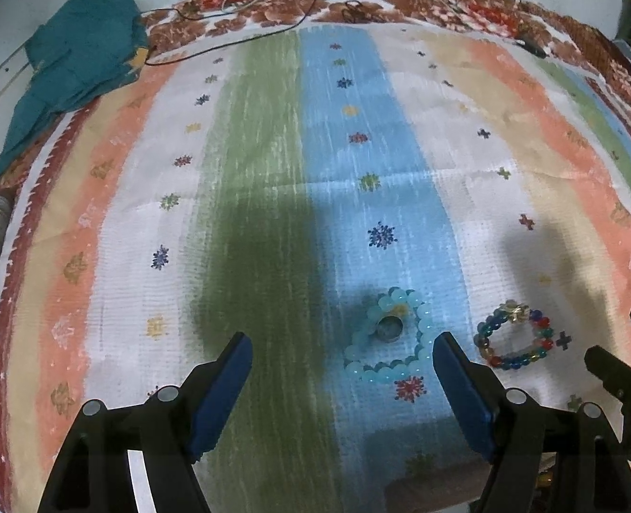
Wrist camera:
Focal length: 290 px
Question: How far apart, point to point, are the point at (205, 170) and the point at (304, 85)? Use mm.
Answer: roughly 174 millimeters

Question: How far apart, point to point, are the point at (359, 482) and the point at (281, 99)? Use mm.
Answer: roughly 386 millimeters

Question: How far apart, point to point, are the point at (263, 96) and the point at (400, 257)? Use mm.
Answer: roughly 264 millimeters

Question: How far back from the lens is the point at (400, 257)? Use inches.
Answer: roughly 8.7 inches

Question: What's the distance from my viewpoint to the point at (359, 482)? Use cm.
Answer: roughly 14.7 centimeters

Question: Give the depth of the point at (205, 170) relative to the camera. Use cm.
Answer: roughly 27.3 centimeters

